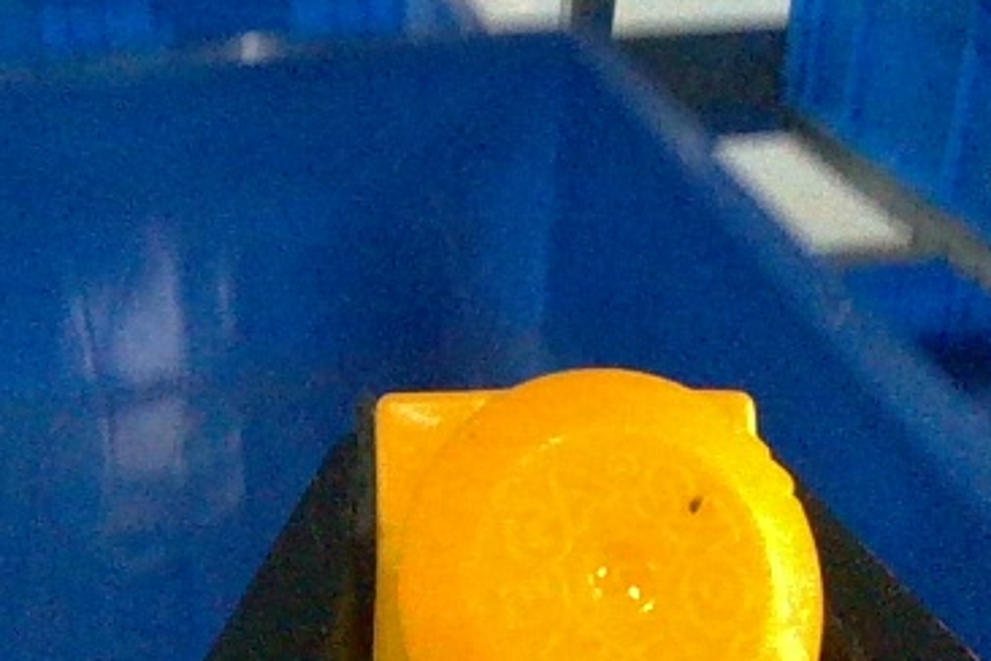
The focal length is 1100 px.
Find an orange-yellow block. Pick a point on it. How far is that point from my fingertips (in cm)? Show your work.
Where the fingertips would meet: pixel (540, 479), depth ≈ 10.0 cm
Orange-yellow block: pixel (602, 600), depth ≈ 6.5 cm
Ahead = object depth - fingertip depth = 6.5 - 10.0 = -3.5 cm
Right of the fingertips ≈ 0.1 cm
Down from the fingertips ≈ -0.1 cm
Straight-line distance = √(ahead² + right² + down²) = √((-3.5)² + 0.1² + (-0.1)²) = 3.5 cm
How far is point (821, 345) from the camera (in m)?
0.29
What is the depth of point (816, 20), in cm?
90.5
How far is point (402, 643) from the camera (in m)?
0.07
